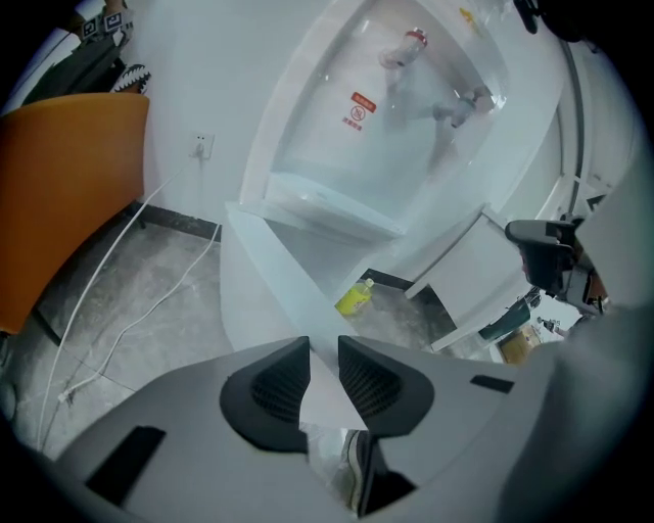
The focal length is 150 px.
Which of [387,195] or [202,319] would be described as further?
[202,319]

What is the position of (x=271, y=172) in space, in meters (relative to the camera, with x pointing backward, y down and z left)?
(-0.152, -0.099, 0.061)

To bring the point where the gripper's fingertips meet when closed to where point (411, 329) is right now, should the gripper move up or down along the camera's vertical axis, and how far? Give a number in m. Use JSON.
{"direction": "down", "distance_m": 0.358}

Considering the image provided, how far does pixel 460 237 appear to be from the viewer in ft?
2.67

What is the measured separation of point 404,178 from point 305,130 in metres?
0.16

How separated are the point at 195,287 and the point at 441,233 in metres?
1.20

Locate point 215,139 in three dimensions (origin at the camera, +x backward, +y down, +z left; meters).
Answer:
(-0.346, -0.384, 0.348)

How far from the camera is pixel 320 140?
154 mm

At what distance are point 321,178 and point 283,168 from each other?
0.164ft

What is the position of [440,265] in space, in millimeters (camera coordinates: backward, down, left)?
(-893, 27, -768)

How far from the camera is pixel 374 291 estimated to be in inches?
35.42

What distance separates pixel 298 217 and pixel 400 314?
3.021 feet

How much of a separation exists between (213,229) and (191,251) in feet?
0.42

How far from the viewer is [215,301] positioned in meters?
0.42

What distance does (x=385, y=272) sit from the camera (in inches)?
36.41

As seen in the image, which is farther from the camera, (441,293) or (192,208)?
(441,293)

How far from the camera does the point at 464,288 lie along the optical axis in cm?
73.2

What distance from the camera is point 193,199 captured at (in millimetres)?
456

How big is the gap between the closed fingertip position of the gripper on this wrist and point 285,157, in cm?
18.8

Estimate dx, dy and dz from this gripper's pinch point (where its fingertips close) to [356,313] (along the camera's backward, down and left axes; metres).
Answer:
(-0.582, 0.190, -0.133)

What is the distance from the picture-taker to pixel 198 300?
39.1 centimetres

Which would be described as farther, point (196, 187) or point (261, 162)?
point (196, 187)

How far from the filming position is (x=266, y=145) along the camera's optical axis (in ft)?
0.42

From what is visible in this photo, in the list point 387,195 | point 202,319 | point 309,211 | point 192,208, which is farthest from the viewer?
point 192,208

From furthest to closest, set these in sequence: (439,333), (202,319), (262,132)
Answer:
1. (439,333)
2. (202,319)
3. (262,132)

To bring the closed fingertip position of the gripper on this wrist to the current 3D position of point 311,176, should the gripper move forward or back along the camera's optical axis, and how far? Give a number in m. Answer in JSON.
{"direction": "forward", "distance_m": 0.071}

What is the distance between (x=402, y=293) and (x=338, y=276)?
874 millimetres
